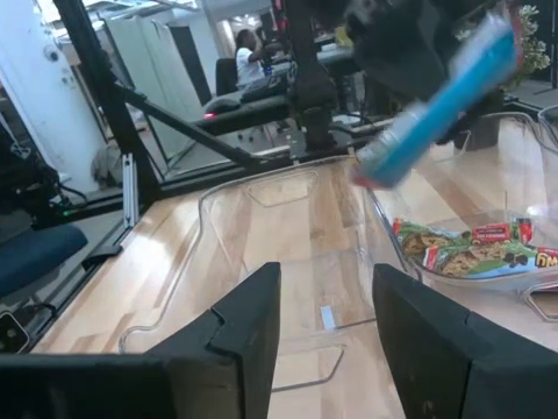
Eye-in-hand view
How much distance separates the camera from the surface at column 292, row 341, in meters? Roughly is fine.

0.32 m

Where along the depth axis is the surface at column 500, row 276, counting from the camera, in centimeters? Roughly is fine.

30 cm

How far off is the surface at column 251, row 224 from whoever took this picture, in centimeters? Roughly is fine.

56 cm

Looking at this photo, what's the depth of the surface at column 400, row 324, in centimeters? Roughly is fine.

8 cm

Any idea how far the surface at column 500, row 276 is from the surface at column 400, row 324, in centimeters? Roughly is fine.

27 cm

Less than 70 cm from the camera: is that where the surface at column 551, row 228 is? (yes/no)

yes

